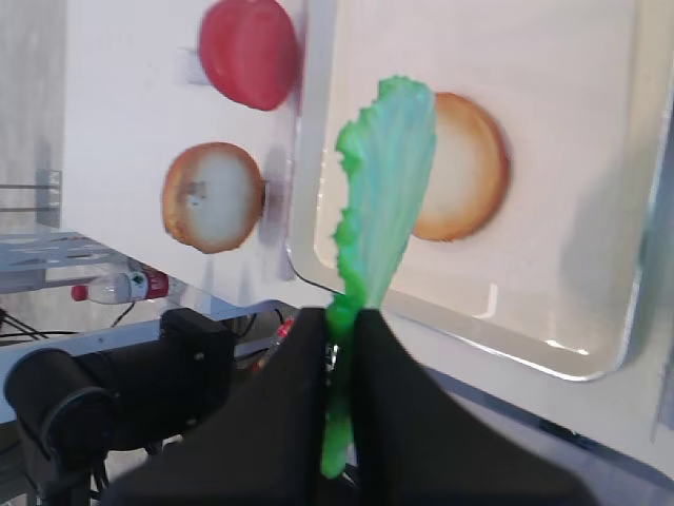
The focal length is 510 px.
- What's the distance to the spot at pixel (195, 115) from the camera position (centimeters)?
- That's 53.7 centimeters.
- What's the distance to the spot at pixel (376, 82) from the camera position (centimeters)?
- That's 39.7 centimeters.
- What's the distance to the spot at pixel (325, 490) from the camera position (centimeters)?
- That's 50.2 centimeters.
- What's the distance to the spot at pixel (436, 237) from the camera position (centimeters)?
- That's 34.9 centimeters.
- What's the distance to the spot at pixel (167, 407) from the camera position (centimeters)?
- That's 50.3 centimeters.
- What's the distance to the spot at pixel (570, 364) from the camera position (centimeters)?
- That's 30.3 centimeters.
